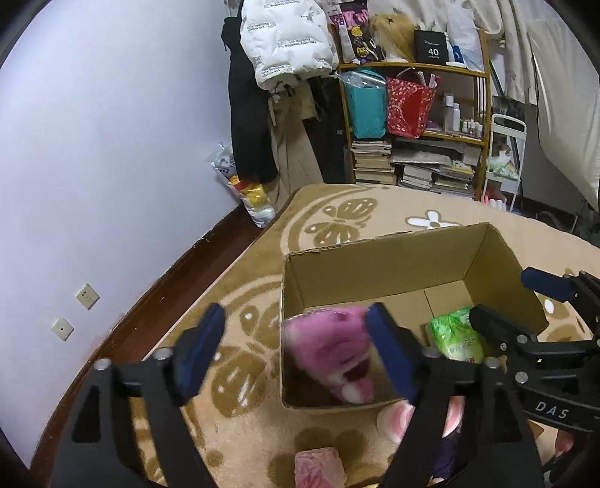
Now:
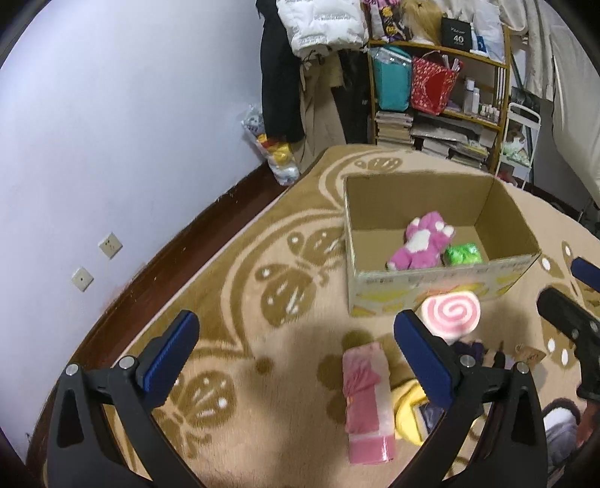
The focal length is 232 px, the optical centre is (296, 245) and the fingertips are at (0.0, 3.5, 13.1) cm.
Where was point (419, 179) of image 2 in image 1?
[388, 243]
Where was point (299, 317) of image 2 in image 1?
[248, 411]
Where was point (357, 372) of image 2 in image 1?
[307, 479]
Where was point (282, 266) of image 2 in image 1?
[234, 349]
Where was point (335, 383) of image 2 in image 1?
[286, 483]
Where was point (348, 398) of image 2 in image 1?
out of view
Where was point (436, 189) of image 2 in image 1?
[412, 248]
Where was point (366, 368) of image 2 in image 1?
[317, 476]
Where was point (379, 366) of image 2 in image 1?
[332, 476]
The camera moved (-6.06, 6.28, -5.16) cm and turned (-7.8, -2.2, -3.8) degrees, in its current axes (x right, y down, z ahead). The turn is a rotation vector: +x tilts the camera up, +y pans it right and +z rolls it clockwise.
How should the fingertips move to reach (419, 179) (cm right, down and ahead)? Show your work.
Match in image 1: (388, 243)
Lens distortion: too large to triangulate
Depth by eye ≈ 26.7 cm
Right of the camera ≈ 16.2 cm
Down from the camera ≈ -8.7 cm
From the fingertips = (right, down, depth) − fingertips = (16.2, -8.7, 26.7) − (0.0, 3.5, 13.1) = (16.2, -12.2, 13.6) cm
Between the fingers? no
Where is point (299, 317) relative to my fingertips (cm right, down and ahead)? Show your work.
Match in image 1: (248, 411)
Lens distortion: too large to triangulate
Depth by eye ≈ 28.5 cm
Right of the camera ≈ 0.4 cm
Down from the camera ≈ 9.2 cm
From the fingertips = (right, down, depth) − fingertips = (0.4, 9.2, 28.5) − (0.0, 3.5, 13.1) = (0.4, 5.7, 15.4) cm
Between the fingers? no
